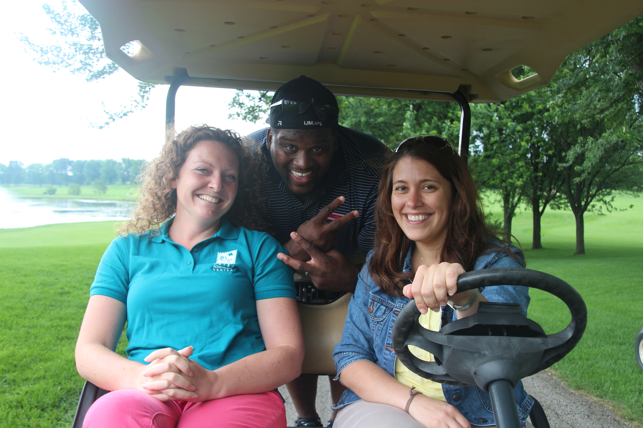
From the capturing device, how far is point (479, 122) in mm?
13477

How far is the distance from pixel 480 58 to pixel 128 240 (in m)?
1.73

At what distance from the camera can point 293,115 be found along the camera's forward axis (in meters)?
2.23

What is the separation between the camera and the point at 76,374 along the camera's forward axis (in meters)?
4.02

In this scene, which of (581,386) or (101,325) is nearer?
(101,325)

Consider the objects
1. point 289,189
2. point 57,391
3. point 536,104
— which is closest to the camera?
point 289,189

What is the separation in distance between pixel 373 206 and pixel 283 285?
75 cm

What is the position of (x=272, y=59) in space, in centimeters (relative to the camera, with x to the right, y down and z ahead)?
(-24, -75, 224)

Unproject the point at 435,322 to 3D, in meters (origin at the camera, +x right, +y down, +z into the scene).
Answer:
(0.41, 0.39, 1.67)

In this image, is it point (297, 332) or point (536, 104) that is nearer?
point (297, 332)

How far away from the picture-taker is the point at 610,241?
2384cm

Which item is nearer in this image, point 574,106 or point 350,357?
point 350,357

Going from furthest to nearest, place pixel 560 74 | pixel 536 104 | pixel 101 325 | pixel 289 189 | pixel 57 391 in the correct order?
pixel 536 104 → pixel 560 74 → pixel 57 391 → pixel 289 189 → pixel 101 325

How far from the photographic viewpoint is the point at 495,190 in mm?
17266

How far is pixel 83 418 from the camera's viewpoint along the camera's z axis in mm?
1537

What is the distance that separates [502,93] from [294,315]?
1598 millimetres

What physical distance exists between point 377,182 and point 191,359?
128 cm

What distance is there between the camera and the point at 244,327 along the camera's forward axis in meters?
1.81

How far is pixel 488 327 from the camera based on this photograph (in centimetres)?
114

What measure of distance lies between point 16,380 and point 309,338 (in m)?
3.01

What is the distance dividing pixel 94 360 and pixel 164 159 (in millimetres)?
893

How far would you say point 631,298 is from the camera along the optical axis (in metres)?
8.55

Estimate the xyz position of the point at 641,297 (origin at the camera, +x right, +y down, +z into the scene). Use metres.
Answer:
(5.91, 1.56, 8.59)
